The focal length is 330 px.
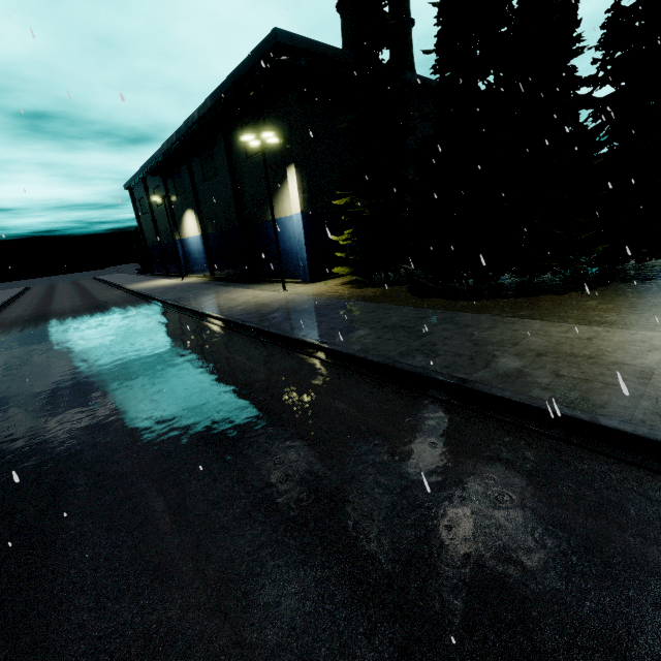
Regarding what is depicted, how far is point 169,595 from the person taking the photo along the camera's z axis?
3.68 meters

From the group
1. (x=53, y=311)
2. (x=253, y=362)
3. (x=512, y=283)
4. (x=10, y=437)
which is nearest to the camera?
(x=10, y=437)

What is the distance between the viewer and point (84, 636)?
3379 millimetres

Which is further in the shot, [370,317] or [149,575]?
[370,317]

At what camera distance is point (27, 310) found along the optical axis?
102ft

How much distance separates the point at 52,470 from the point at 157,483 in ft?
8.05

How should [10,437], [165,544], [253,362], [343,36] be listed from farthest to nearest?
[343,36], [253,362], [10,437], [165,544]

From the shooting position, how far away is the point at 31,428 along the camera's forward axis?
797cm

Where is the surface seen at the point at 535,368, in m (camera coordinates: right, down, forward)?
(4.55, 0.84, 7.33)

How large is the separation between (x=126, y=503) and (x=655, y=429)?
8.12 m

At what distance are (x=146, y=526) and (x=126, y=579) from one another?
789 millimetres

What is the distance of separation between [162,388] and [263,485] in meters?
5.64

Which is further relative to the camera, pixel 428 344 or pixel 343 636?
pixel 428 344

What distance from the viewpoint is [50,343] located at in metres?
16.6

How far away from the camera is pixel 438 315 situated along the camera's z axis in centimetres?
1230

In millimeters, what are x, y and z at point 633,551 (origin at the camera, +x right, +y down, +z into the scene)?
(3266, 2376, 3561)

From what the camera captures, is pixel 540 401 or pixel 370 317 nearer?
pixel 540 401

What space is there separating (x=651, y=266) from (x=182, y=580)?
2322 cm

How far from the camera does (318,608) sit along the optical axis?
3.37m

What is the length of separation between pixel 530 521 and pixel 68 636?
5.24m

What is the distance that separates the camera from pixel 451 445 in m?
5.56

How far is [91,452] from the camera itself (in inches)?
261

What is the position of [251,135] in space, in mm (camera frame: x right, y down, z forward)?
(-4848, -11947, 20281)
